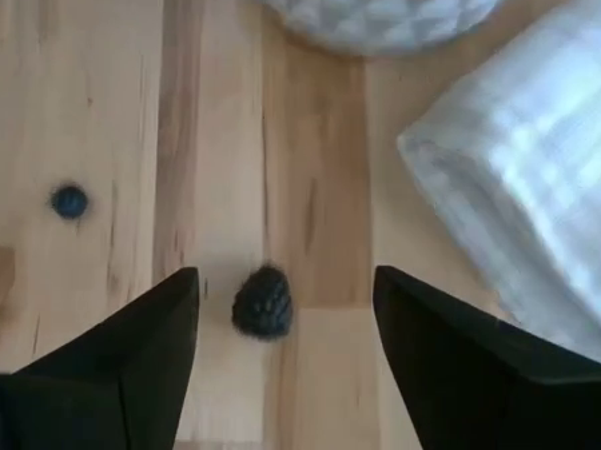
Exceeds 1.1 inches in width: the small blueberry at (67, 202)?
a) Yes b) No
b)
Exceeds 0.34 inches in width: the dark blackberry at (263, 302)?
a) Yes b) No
a)
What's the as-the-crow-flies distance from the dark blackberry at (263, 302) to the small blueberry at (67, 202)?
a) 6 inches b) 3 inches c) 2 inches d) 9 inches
b)
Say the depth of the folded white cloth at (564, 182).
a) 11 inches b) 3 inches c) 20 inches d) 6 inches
d)
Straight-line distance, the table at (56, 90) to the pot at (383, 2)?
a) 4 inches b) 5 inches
b)
